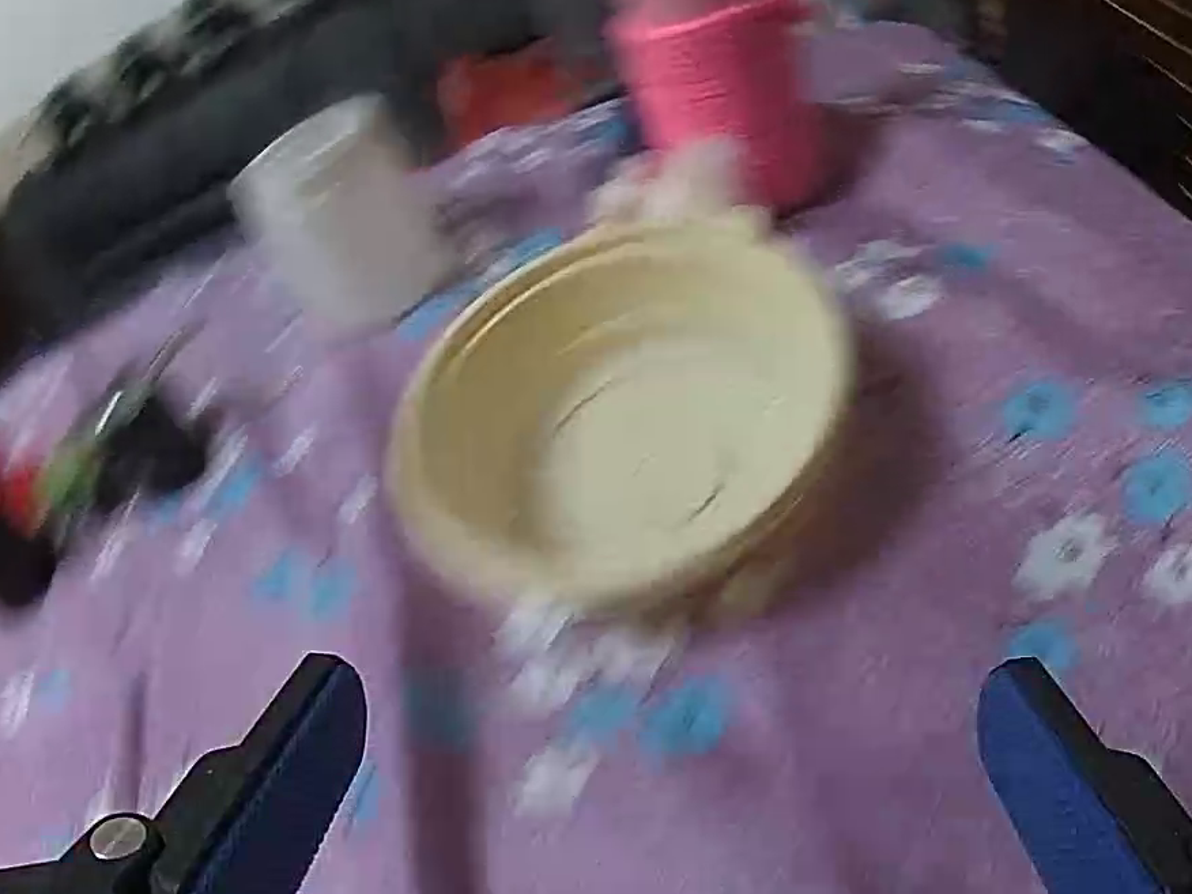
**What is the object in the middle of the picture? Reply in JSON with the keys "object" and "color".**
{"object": "bowl", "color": "cream"}

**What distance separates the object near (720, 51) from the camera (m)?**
It's roughly 0.323 m from the lens.

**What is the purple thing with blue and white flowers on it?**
It is a floral cloth spread over the surface.

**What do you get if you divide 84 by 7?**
Twelve

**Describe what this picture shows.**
A blurry view from a gripper with two blue-and-black jaws shows a round, pale container, a white container and a pink one on a purple floral cloth.

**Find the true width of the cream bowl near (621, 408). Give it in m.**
Best guess: 0.143 m.

